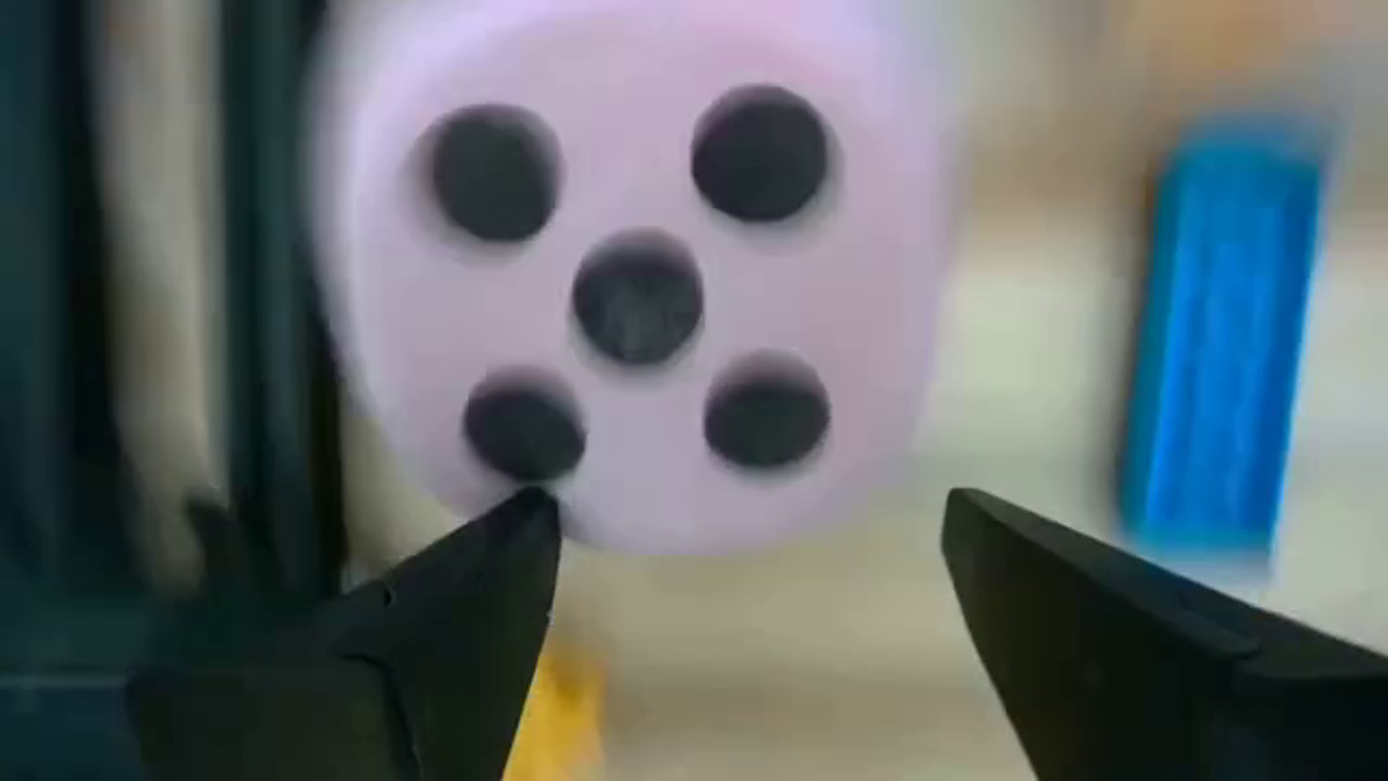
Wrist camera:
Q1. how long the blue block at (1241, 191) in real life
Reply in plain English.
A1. The longest measurement of the blue block at (1241, 191) is around 100 mm.

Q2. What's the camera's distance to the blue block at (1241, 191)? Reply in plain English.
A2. Measured from the camera, the blue block at (1241, 191) is 155 mm away.

